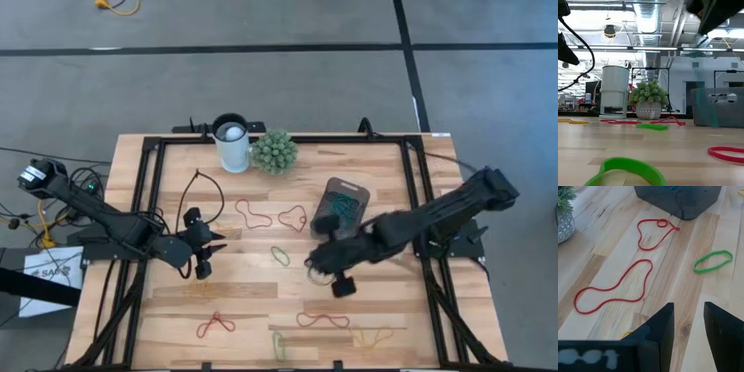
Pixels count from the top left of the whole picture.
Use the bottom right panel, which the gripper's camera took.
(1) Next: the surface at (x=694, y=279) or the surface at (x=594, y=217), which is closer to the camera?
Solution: The surface at (x=694, y=279).
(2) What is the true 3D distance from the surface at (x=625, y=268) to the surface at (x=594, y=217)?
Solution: 172 mm.
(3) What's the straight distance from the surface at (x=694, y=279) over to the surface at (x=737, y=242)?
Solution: 119 mm.
